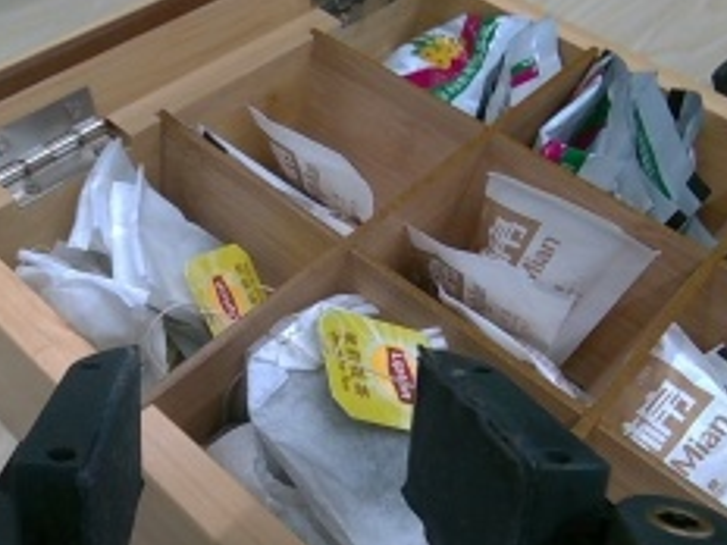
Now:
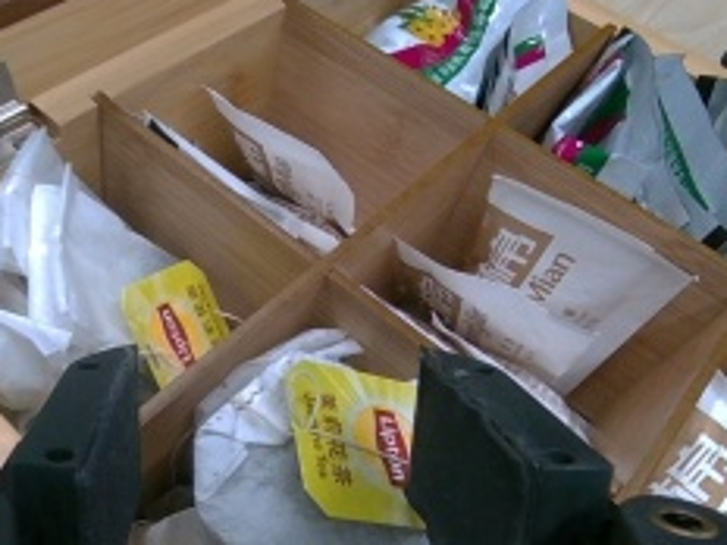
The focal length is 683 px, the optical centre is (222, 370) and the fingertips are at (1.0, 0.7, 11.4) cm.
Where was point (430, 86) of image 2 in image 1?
[438, 101]
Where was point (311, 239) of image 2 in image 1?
[336, 226]
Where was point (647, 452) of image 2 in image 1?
[620, 397]
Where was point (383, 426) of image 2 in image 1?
[394, 359]
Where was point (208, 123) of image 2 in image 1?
[250, 134]
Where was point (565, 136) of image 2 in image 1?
[551, 140]
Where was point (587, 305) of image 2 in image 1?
[573, 281]
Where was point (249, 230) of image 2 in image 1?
[285, 217]
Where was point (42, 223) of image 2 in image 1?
[120, 211]
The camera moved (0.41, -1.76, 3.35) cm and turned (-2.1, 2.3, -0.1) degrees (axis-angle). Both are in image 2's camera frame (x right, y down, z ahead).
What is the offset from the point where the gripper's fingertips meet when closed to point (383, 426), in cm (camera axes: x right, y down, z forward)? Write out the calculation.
Match in image 1: (394, 359)
Lens distortion: small
With the camera's turn undone = (394, 359) rotated by (2.1, -2.3, 0.1) degrees = (365, 334)
Parallax in y = 334 - 426 = -92 px
Pixels from centre = 334 - 370 = -36 px
Depth = (focal length * move down - pixels from centre * move ahead) / parallax = (683 * (-1.76) - (-36) * 3.35) / (-92) = (-1202.08 - (-120.6)) / (-92) = -1081.48 / (-92) = 11.8 cm
Right of the camera = (x - centre x) * depth / focal length = (383 - 222) * 11.8 / 683 = 2.8 cm
Down from the camera = (y - centre y) * depth / focal length = (426 - 370) * 11.8 / 683 = 1.0 cm
From the fingertips = (right, down, depth) - fingertips = (2.8, 1.0, 11.8) - (1.0, 0.7, 11.4) = (1.8, 0.3, 0.4) cm
If I closed now, would that point be between the fingertips? yes
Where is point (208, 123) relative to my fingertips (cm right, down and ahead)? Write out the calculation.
Match in image 1: (250, 134)
Lens distortion: small
With the camera's turn undone = (250, 134) rotated by (2.1, -2.3, 0.1) degrees = (223, 106)
Parallax in y = 106 - 123 = -17 px
Pixels from centre = 106 - 370 = -264 px
Depth = (focal length * move down - pixels from centre * move ahead) / parallax = (683 * (-1.76) - (-264) * 3.35) / (-17) = (-1202.08 - (-884.4)) / (-17) = -317.68 / (-17) = 18.7 cm
Right of the camera = (x - centre x) * depth / focal length = (208 - 222) * 18.7 / 683 = -0.4 cm
Down from the camera = (y - centre y) * depth / focal length = (123 - 370) * 18.7 / 683 = -6.8 cm
From the fingertips = (right, down, depth) - fingertips = (-0.4, -6.8, 18.7) - (1.0, 0.7, 11.4) = (-1.4, -7.5, 7.3) cm
If I closed now, would that point be between the fingertips? no
